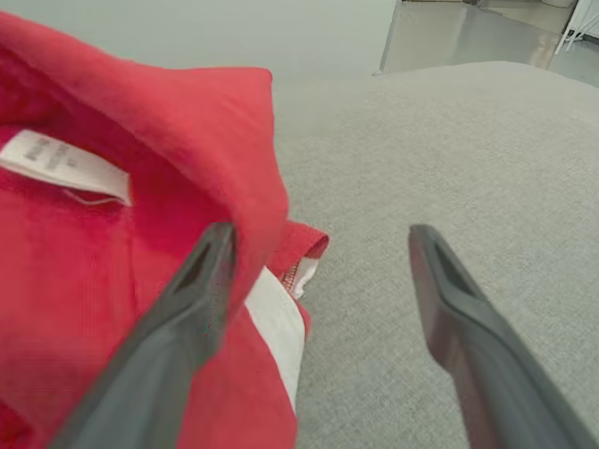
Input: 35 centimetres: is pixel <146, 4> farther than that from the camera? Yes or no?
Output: Yes
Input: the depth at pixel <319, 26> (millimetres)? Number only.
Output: 841
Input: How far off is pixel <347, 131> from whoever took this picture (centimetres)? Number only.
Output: 42
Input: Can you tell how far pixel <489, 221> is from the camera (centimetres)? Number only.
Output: 34
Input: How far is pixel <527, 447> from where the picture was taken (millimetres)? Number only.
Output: 63
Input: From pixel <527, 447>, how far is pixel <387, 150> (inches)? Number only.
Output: 14
